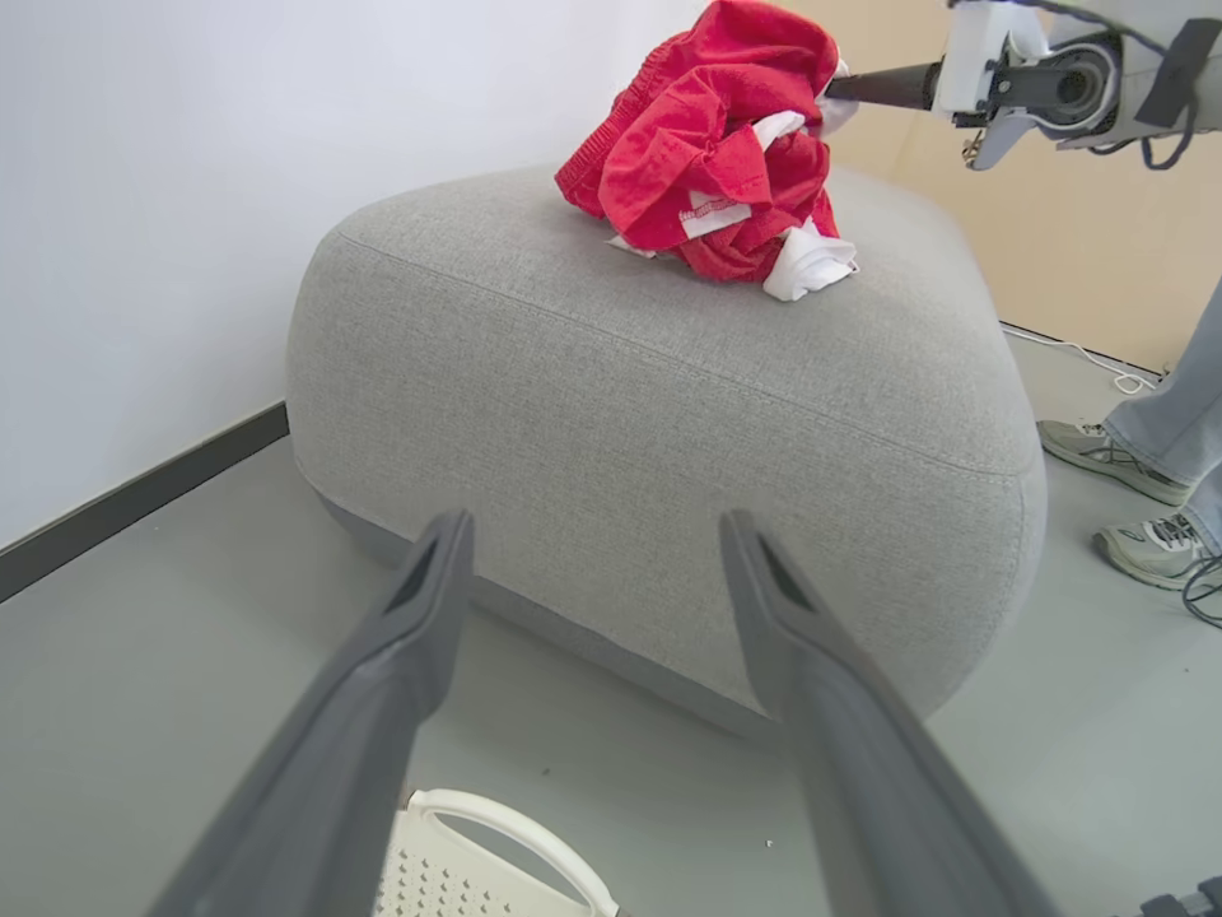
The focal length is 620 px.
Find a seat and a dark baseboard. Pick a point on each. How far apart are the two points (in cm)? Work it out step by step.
Seat: at (660, 420), depth ≈ 36.3 cm
Dark baseboard: at (38, 547), depth ≈ 50.3 cm
Gap across the image ≈ 52.1 cm
Depth gap = 50.3 - 36.3 = 14.0 cm
Distance = sqrt(gap across the image^2 + depth gap^2) = sqrt(52.1^2 + 14.0^2) = 53.9 cm
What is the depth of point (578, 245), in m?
0.416
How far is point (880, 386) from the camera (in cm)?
35.3
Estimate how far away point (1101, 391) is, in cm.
144.2
